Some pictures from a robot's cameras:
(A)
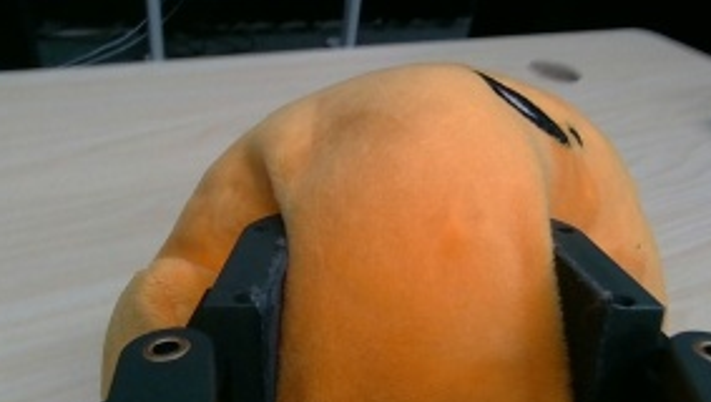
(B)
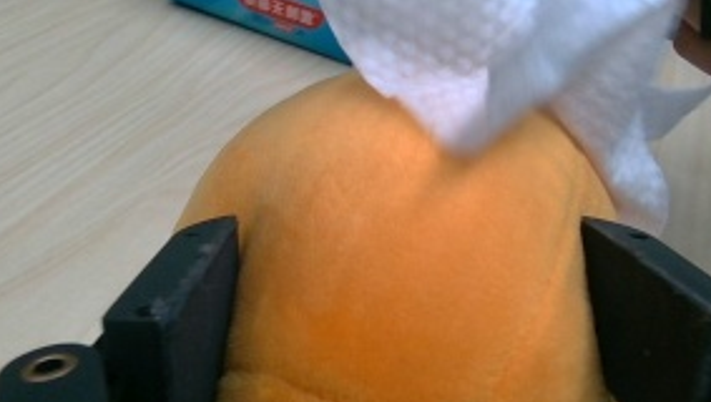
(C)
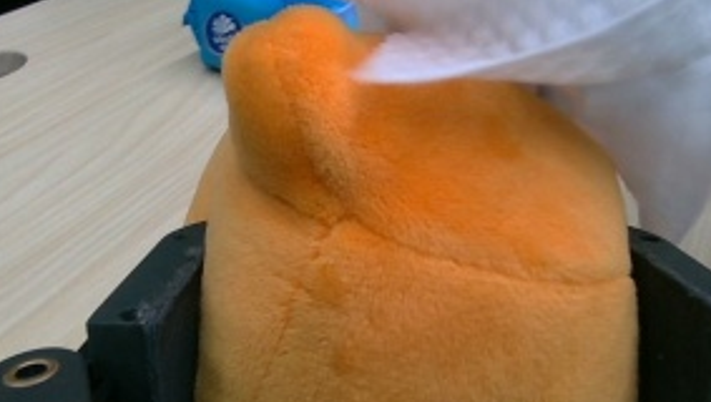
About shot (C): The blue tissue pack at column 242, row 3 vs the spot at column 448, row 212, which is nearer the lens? the spot at column 448, row 212
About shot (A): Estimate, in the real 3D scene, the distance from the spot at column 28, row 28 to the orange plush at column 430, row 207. 1.54 meters
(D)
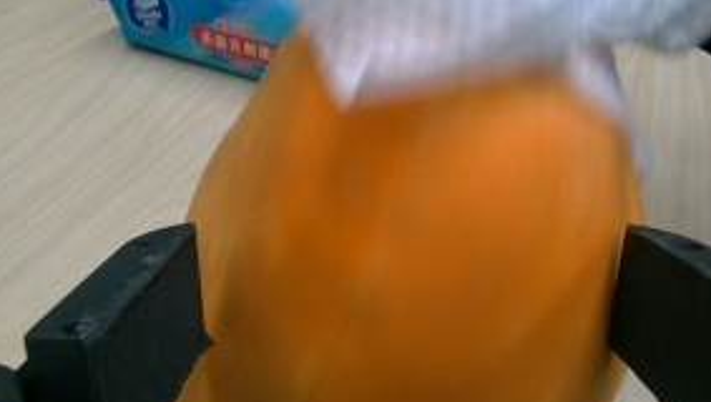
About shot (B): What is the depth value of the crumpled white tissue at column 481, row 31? 0.11 meters
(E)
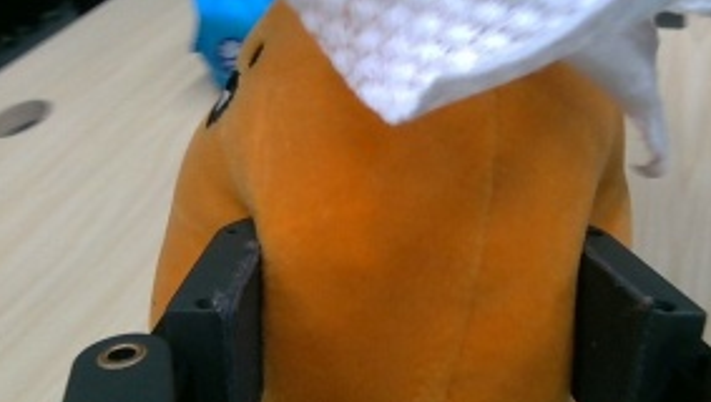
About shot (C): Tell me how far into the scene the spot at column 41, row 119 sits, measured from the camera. 0.34 meters
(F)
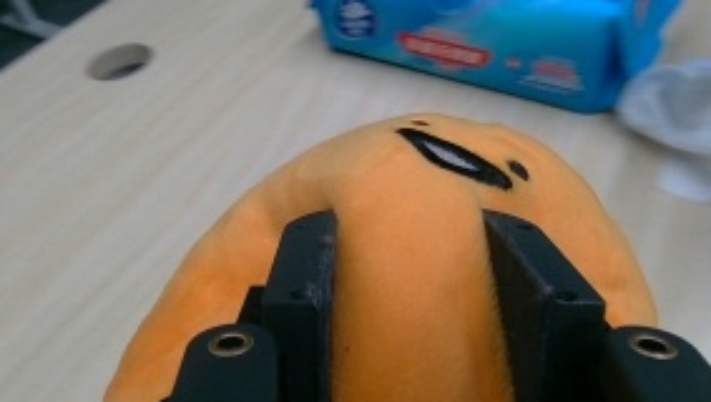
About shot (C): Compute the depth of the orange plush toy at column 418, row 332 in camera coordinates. 0.07 meters
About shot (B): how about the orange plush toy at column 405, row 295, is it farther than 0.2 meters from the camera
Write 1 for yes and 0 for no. 0
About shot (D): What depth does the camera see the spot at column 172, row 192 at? 0.26 meters
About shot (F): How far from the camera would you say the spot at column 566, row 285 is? 0.08 meters
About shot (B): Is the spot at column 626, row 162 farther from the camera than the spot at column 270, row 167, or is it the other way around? the spot at column 626, row 162
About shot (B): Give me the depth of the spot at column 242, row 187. 0.10 meters
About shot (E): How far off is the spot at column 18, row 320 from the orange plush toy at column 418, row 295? 0.26 meters
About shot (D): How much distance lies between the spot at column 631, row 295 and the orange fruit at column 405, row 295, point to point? 0.04 meters
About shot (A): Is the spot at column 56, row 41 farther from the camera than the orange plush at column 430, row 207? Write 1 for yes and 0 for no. 1
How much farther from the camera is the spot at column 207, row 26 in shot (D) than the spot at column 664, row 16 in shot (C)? 0.23 meters
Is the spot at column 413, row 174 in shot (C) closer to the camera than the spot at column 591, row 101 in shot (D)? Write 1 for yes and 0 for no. 1
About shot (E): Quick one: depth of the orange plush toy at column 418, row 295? 0.08 meters
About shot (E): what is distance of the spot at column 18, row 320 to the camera 0.27 meters
